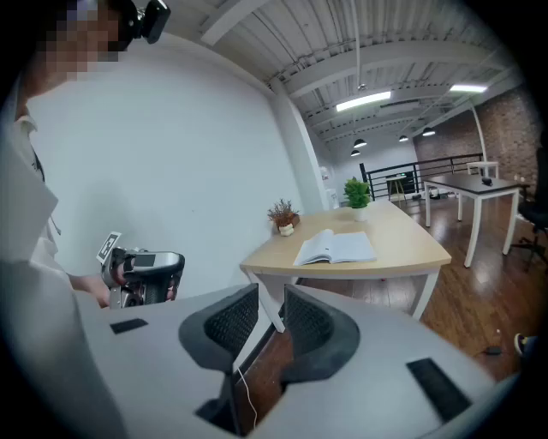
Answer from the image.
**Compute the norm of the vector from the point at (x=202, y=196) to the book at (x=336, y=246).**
29 inches

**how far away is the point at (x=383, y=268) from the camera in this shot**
14 inches

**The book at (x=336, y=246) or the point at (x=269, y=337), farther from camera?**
the point at (x=269, y=337)

